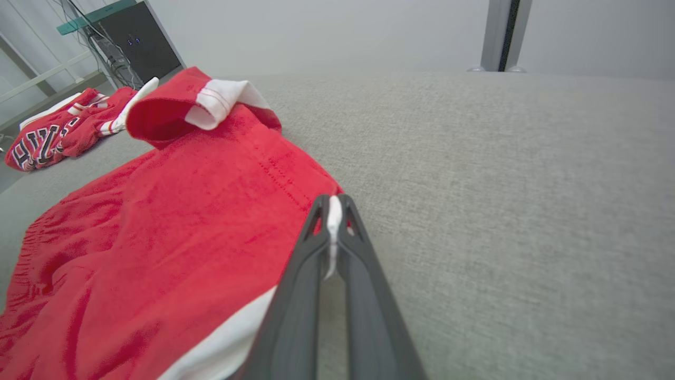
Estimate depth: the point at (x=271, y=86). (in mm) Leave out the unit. 346
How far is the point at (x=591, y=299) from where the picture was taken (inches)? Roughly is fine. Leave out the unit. 4
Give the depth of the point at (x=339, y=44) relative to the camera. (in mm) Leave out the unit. 597
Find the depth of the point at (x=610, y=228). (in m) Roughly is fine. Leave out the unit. 0.12
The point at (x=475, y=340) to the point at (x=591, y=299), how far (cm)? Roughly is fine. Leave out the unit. 5
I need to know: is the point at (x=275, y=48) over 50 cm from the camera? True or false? True.
